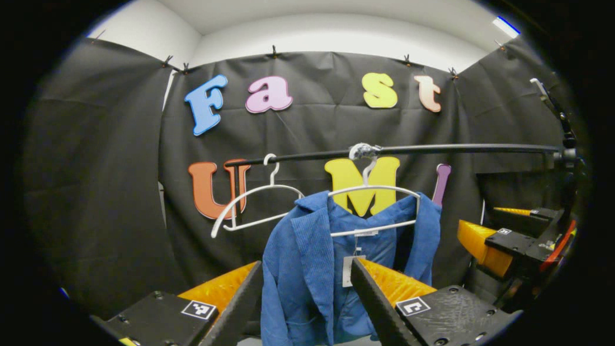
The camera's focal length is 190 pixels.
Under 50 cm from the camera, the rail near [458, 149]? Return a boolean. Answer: true
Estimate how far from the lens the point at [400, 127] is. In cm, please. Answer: 81.0 cm
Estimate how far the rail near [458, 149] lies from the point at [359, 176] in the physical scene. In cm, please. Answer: 54.2 cm
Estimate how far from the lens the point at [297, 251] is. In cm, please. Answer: 27.5 cm
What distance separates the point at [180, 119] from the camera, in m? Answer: 0.745 m
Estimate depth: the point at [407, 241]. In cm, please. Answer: 35.5 cm
